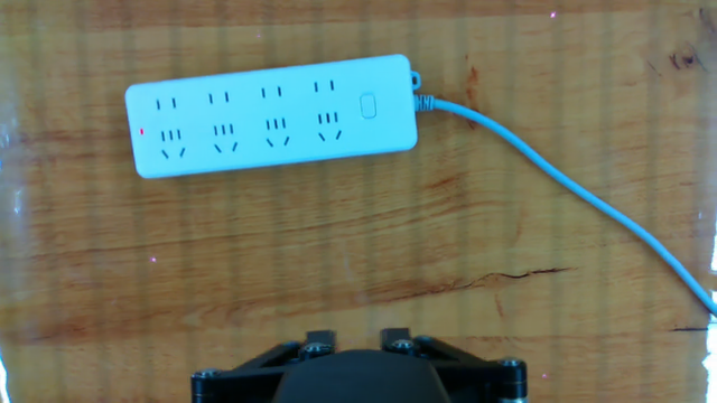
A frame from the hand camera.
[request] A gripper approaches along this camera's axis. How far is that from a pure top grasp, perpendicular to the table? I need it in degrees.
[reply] About 4 degrees.
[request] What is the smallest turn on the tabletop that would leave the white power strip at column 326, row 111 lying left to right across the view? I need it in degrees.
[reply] About 6 degrees.
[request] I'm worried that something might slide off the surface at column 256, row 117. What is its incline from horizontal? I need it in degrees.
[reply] About 1 degree.
